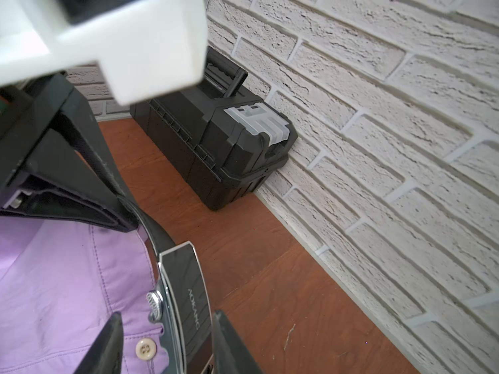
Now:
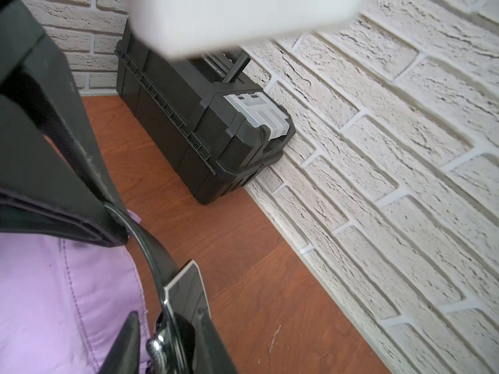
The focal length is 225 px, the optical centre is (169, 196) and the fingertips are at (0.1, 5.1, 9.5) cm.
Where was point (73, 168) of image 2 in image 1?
[94, 170]
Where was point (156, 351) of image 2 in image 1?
[153, 301]
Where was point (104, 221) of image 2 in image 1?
[117, 208]
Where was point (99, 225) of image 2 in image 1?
[114, 210]
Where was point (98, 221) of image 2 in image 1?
[113, 207]
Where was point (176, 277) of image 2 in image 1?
[171, 249]
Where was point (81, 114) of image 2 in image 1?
[98, 135]
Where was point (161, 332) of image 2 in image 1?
[157, 286]
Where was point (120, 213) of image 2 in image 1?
[129, 203]
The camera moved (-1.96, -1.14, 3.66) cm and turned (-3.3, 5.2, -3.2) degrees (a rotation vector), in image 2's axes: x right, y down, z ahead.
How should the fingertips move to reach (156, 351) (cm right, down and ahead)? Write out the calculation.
Same point in image 1: (153, 301)
Lens distortion: small
With the camera's turn undone = (153, 301) rotated by (3.3, -5.2, 3.2) degrees = (128, 285)
Parallax in y = 285 − 351 = -66 px
Pixels from centre = 285 − 196 = 89 px
Depth = (focal length × move down − pixels from centre × move ahead) / parallax = (225 × (-1.14) − 89 × 3.66) / (-66) = (-256.5 − 325.74) / (-66) = -582.24 / (-66) = 8.8 cm
Right of the camera ≈ -0.5 cm
Down from the camera ≈ 5.7 cm
Offset = (right, down, depth) − fingertips = (-0.5, 5.7, 8.8) − (0.1, 5.1, 9.5) = (-0.6, 0.6, -0.7) cm
Would the fingertips close on that exact spot? yes
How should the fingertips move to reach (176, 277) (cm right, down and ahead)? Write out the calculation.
Same point in image 1: (171, 249)
Lens distortion: small
With the camera's turn undone = (171, 249) rotated by (3.3, -5.2, 3.2) degrees = (148, 235)
Parallax in y = 235 − 277 = -42 px
Pixels from centre = 235 − 196 = 39 px
Depth = (focal length × move down − pixels from centre × move ahead) / parallax = (225 × (-1.14) − 39 × 3.66) / (-42) = (-256.5 − 142.74) / (-42) = -399.24 / (-42) = 9.5 cm
Right of the camera ≈ 0.3 cm
Down from the camera ≈ 3.2 cm
Offset = (right, down, depth) − fingertips = (0.3, 3.2, 9.5) − (0.1, 5.1, 9.5) = (0.2, -1.9, 0.0) cm
Would the fingertips close on that exact spot? maybe
